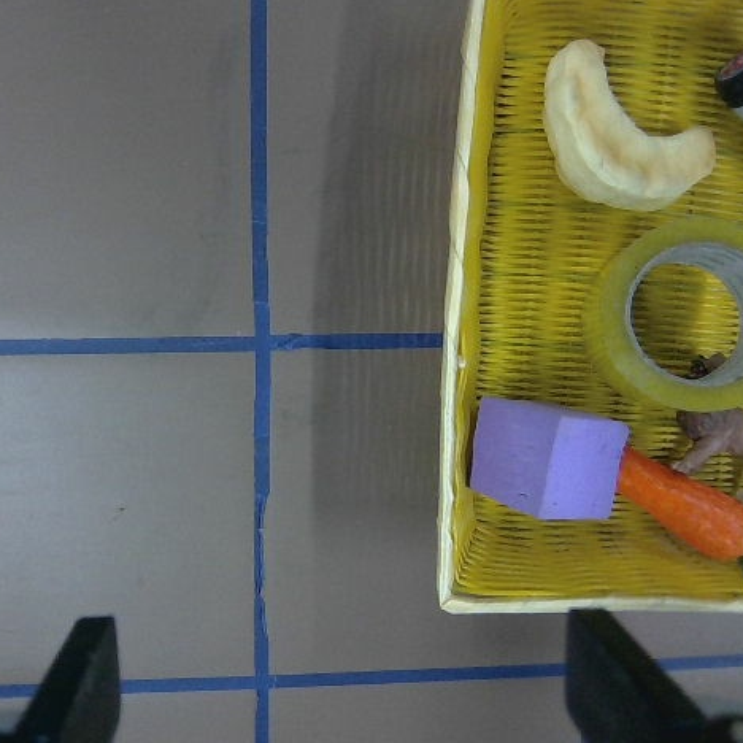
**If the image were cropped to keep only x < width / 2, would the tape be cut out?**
yes

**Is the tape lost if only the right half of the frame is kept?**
no

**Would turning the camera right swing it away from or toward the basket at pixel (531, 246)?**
toward

